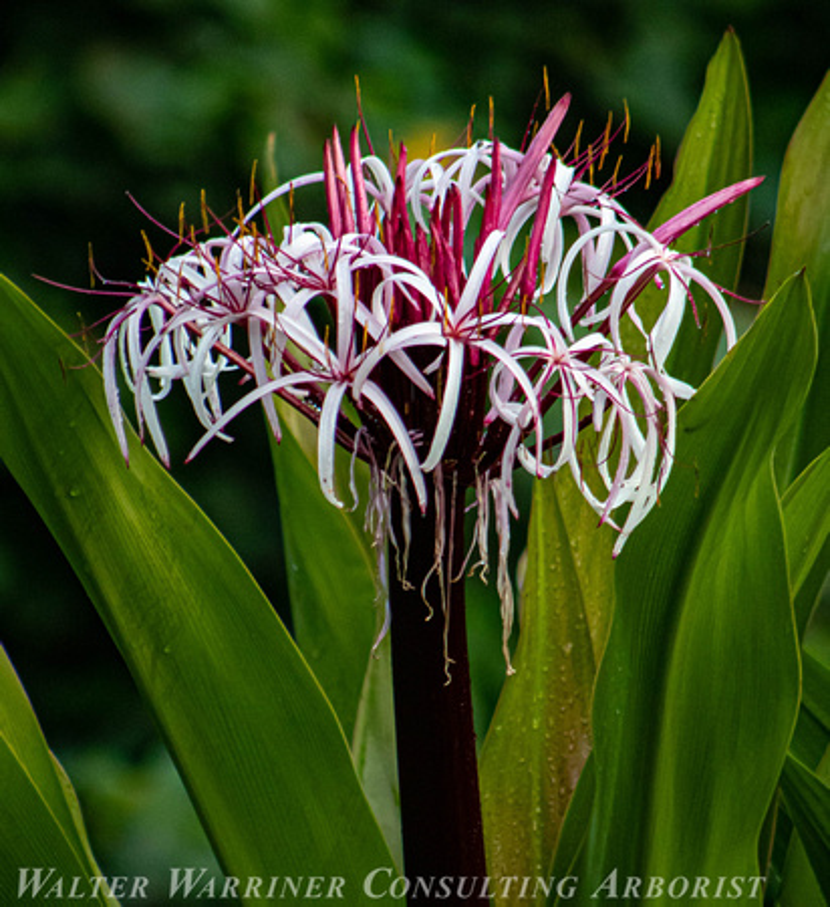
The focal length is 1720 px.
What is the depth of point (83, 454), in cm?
71.7
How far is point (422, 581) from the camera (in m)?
0.707
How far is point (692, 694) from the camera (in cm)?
71.2
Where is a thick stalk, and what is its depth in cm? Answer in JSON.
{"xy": [438, 704], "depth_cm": 70.4}
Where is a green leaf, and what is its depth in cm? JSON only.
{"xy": [546, 686], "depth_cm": 87.5}
